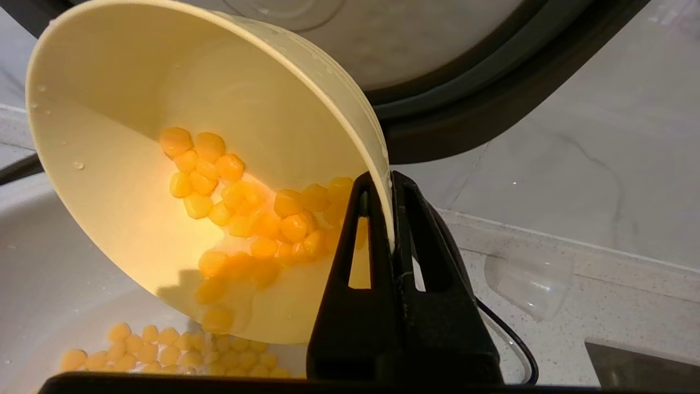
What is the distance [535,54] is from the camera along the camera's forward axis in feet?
0.467

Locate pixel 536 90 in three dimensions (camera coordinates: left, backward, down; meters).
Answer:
(-0.079, -0.151, -0.047)

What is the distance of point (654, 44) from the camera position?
27.9 centimetres

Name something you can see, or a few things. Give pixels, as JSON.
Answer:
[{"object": "bowl wall", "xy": [383, 180]}]

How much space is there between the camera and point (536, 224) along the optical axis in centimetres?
40.7

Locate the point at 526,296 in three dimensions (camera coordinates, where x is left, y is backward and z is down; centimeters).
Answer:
(-19.4, -38.8, 10.9)

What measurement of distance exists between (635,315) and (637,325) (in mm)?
14

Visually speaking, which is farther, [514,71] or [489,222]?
[489,222]

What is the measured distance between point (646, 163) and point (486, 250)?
177 millimetres

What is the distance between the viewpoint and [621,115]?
1.041ft

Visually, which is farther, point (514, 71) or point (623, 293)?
point (623, 293)

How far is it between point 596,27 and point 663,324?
1.483 ft

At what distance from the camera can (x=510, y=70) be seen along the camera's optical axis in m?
0.149

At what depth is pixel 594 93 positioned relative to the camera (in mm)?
311

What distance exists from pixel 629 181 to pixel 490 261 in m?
0.161

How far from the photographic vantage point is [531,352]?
1.148 ft

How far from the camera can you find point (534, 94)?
153mm
